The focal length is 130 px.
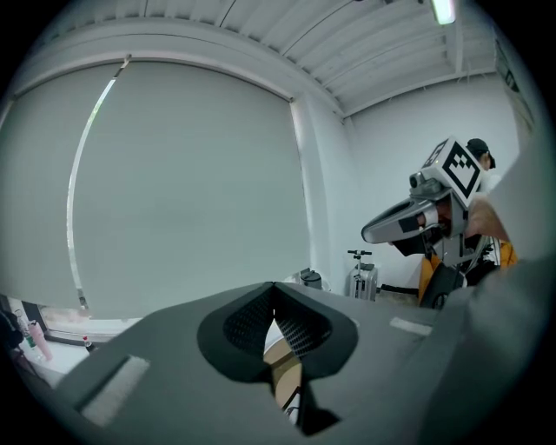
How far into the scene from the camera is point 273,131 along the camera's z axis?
1051 mm

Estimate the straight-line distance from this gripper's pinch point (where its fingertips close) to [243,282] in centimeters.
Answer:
82.9

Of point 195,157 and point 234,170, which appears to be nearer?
point 195,157

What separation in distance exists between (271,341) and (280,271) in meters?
0.507

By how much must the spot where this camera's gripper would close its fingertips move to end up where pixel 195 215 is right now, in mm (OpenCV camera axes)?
(-463, -77, 565)

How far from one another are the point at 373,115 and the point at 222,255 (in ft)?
8.773

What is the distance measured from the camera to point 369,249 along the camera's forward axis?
5.252 ft

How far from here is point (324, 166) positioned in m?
1.163

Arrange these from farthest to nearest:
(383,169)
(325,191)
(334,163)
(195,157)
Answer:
(383,169)
(334,163)
(325,191)
(195,157)

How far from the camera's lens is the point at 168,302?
533mm

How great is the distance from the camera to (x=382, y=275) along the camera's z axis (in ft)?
4.868

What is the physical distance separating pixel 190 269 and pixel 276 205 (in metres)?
0.738

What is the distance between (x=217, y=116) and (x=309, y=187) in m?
0.982

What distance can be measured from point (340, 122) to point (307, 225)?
5.798 ft

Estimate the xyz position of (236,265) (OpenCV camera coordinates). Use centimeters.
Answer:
(-25.4, 29.4, 80.0)

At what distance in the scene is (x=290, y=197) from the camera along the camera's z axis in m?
1.119

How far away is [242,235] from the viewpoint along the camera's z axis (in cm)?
83.9

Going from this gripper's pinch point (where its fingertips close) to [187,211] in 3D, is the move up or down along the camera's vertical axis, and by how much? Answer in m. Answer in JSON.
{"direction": "up", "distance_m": 0.101}

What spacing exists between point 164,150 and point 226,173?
1.328ft

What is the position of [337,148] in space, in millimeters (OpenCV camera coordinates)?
(755, -886, 1402)

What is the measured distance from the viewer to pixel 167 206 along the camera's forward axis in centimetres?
58.2

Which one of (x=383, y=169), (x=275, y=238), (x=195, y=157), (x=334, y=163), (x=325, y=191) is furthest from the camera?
(x=383, y=169)

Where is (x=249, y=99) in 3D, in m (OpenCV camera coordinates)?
(-0.236, -1.086, 0.914)

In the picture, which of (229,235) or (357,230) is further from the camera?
(357,230)

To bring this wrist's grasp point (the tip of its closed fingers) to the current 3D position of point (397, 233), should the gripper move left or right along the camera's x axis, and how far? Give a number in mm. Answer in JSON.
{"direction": "right", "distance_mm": 144}

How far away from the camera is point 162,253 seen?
0.551 meters

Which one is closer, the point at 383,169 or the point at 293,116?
the point at 293,116
